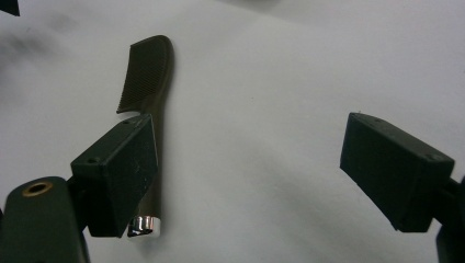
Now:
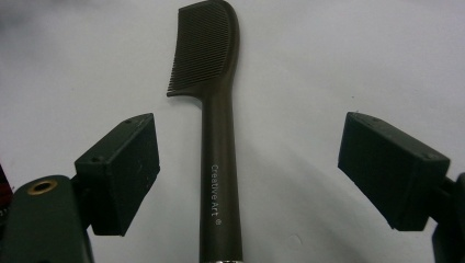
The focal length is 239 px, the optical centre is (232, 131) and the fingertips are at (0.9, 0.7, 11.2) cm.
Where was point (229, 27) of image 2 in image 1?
[166, 55]
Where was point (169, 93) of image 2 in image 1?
[118, 110]
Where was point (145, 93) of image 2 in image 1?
[101, 113]
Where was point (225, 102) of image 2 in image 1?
[157, 113]
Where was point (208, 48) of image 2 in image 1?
[150, 73]
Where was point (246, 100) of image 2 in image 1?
[176, 110]
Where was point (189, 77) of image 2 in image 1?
[134, 96]
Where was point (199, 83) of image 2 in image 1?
[139, 101]
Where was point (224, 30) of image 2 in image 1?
[162, 57]
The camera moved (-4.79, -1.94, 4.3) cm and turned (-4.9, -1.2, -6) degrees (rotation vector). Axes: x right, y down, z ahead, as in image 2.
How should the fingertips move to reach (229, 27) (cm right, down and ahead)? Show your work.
Same point in image 1: (166, 55)
Lens distortion: small
Corrected for the turn = (166, 55) rotated by (4.9, 1.2, 6) degrees = (179, 26)
Shift in x = 179 - 229 = -50 px
Pixels from centre = 179 - 232 = -53 px
Depth = (focal length × move right - pixels from centre × move ahead) / shift = (239 × (-4.79) - (-53) × 4.3) / (-50) = (-1144.81 - (-227.9)) / (-50) = -916.91 / (-50) = 18.3 cm
Right of the camera = (x - centre x) × depth / focal length = (229 - 232) × 18.3 / 239 = -0.2 cm
Down from the camera = (y - centre y) × depth / focal length = (27 - 131) × 18.3 / 239 = -8.0 cm
From the fingertips = (right, down, depth) - fingertips = (-0.2, -8.0, 18.3) - (0.9, 0.7, 11.2) = (-1.1, -8.7, 7.1) cm
Is that point where the fingertips would close? no
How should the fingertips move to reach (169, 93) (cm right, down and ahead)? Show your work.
Same point in image 1: (118, 110)
Lens distortion: small
Corrected for the turn = (118, 110) rotated by (4.9, 1.2, 6) degrees = (126, 78)
Shift in x = 126 - 169 = -43 px
Pixels from centre = 126 - 232 = -106 px
Depth = (focal length × move right - pixels from centre × move ahead) / shift = (239 × (-4.79) - (-106) × 4.3) / (-43) = (-1144.81 - (-455.8)) / (-43) = -689.01 / (-43) = 16.0 cm
Right of the camera = (x - centre x) × depth / focal length = (169 - 232) × 16.0 / 239 = -4.2 cm
Down from the camera = (y - centre y) × depth / focal length = (93 - 131) × 16.0 / 239 = -2.5 cm
From the fingertips = (right, down, depth) - fingertips = (-4.2, -2.5, 16.0) - (0.9, 0.7, 11.2) = (-5.1, -3.2, 4.8) cm
Is that point where the fingertips would close? no
